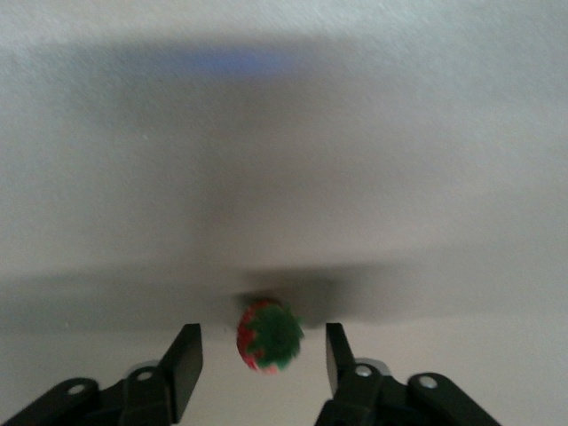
The red-green strawberry is approximately 3 cm in width.
